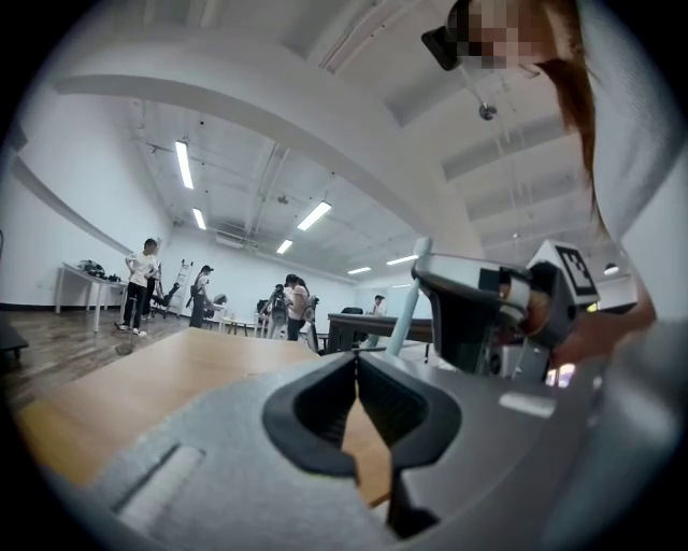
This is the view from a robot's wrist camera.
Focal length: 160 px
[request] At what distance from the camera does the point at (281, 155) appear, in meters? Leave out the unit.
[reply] 2.14
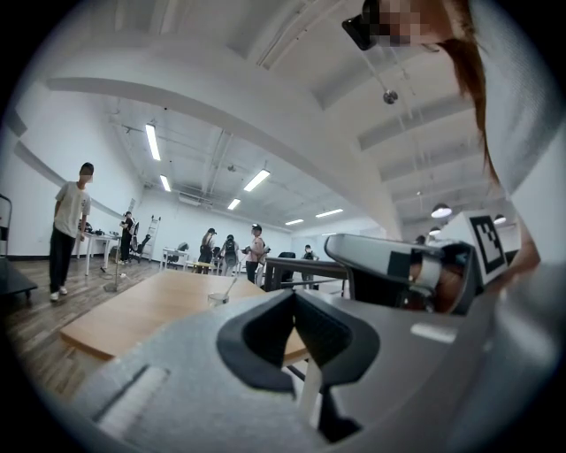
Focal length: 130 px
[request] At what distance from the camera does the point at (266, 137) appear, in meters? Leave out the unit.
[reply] 1.08
